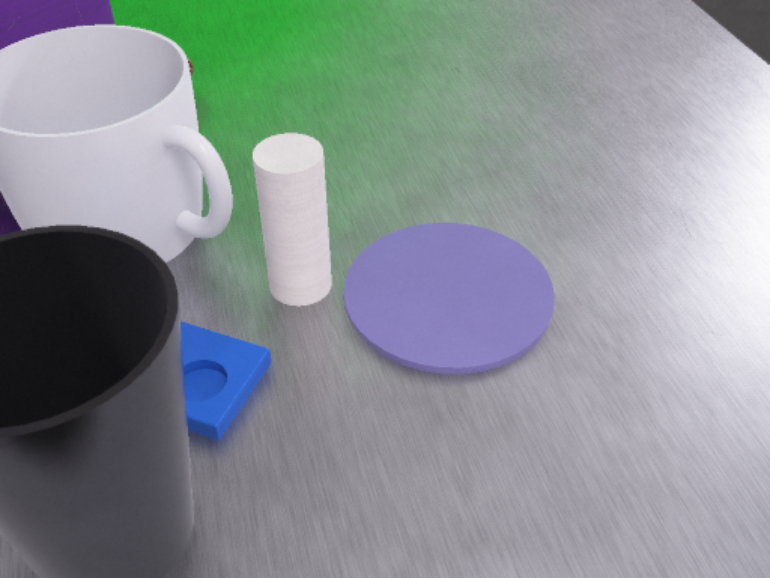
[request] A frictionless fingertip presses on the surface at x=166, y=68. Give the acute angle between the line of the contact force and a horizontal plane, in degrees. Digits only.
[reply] 1
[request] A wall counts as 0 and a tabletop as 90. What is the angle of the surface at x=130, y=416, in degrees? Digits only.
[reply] 6
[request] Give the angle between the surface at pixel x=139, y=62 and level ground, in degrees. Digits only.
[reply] 89
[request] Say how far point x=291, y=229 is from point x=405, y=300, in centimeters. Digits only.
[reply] 6
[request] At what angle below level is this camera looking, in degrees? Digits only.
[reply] 43
